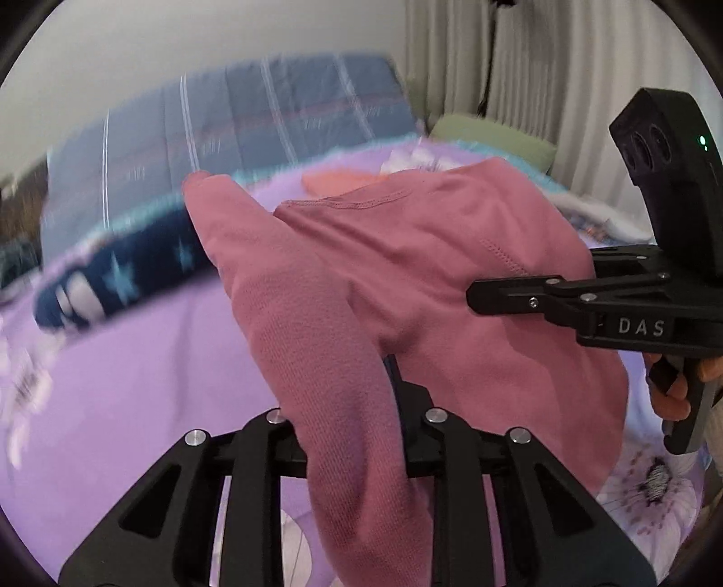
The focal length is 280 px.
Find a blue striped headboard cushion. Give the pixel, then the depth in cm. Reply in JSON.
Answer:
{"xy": [253, 121], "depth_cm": 73.8}

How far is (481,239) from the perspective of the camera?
0.15m

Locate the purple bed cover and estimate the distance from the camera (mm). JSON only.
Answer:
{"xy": [135, 388], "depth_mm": 170}

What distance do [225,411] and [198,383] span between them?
0.116 feet

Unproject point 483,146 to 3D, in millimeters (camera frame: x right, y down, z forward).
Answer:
(458, -542, 848)

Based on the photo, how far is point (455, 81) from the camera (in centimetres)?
100.9

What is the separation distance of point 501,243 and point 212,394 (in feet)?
0.73

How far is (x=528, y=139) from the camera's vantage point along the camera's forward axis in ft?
2.57

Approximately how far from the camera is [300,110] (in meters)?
0.81

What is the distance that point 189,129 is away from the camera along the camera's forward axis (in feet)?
2.08

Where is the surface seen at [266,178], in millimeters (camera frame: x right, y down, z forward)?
(-271, -338, 737)

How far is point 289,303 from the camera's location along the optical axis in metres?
0.08

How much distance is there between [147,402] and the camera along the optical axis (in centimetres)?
16.2

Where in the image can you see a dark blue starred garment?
(117,276)

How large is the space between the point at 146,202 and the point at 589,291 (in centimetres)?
88.4

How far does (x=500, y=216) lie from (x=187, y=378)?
0.833ft

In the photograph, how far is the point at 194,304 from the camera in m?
0.24

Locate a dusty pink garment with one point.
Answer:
(362, 280)

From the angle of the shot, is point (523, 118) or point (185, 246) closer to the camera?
point (185, 246)

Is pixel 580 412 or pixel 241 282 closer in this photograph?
pixel 241 282

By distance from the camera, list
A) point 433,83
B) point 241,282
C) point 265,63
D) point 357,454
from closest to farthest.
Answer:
point 357,454, point 241,282, point 265,63, point 433,83
